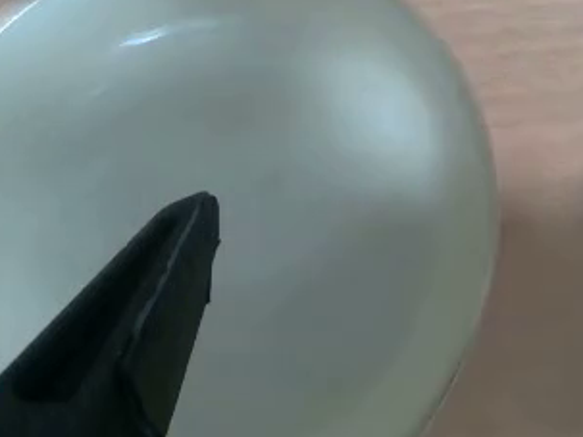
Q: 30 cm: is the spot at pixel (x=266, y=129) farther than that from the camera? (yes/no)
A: No.
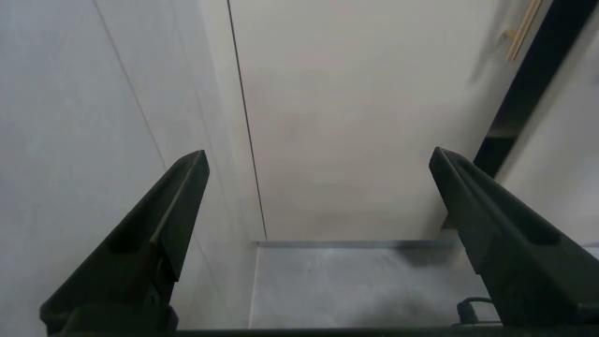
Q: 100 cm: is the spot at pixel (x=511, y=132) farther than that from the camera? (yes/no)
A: No.
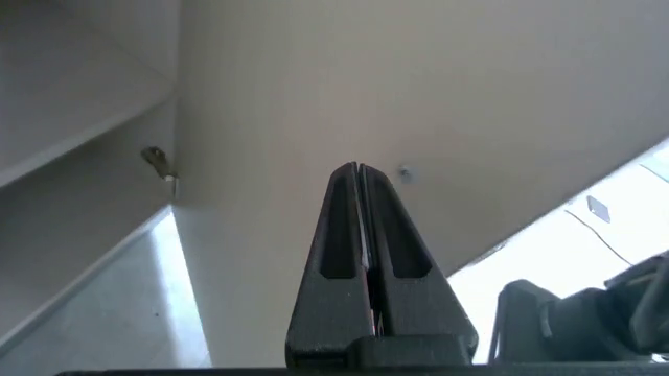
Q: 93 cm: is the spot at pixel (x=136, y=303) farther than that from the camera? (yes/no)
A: No.
